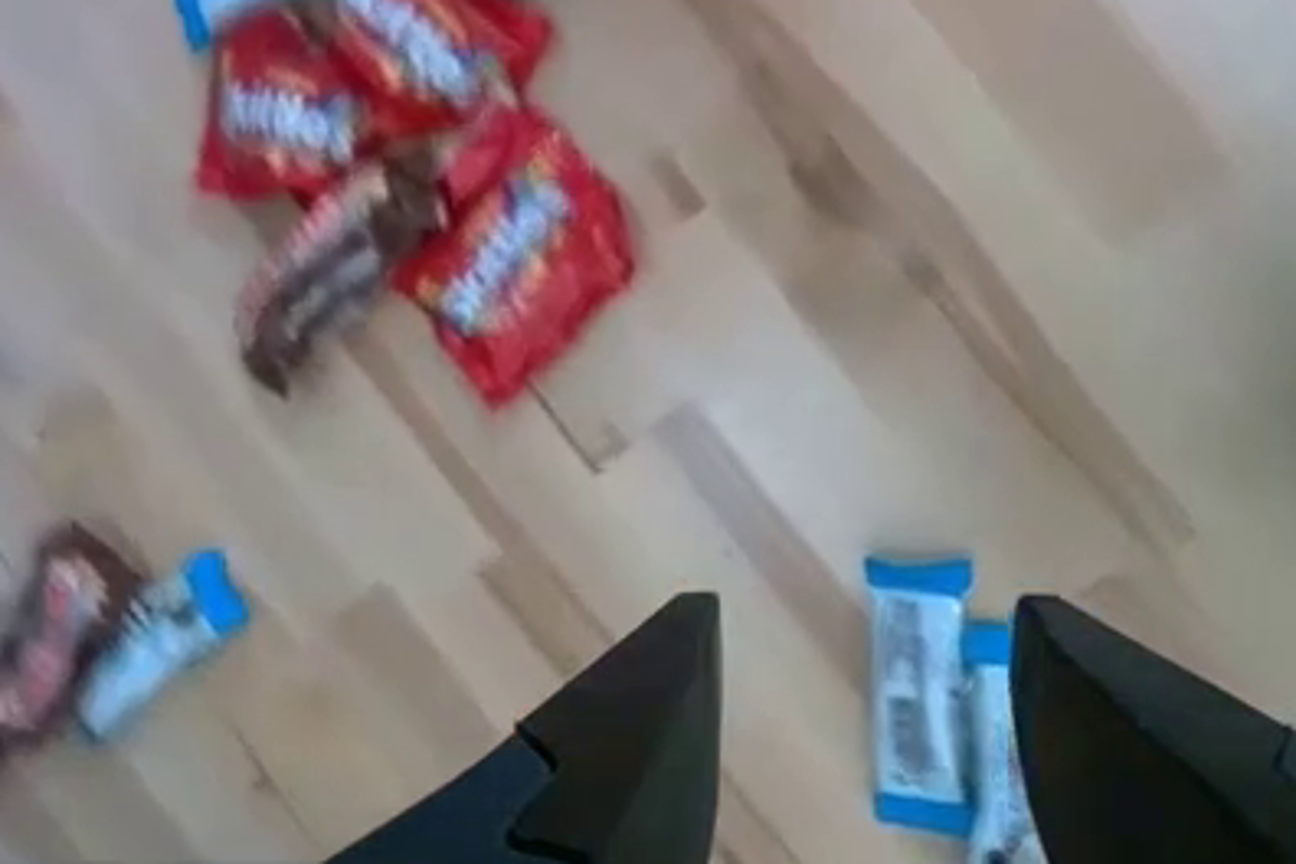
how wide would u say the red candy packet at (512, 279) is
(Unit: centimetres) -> 7.2 centimetres.
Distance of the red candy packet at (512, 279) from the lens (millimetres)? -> 349 millimetres.
